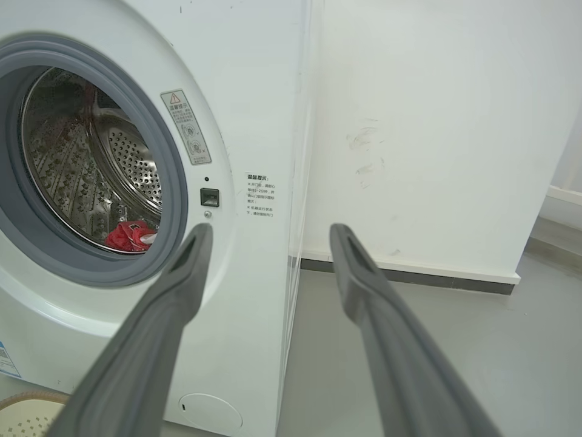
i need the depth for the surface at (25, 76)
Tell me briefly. 36.4 cm, roughly.
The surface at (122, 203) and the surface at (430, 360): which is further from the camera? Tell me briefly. The farther one is the surface at (122, 203).
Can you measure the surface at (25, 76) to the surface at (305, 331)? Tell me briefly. Close to 76.8 cm.
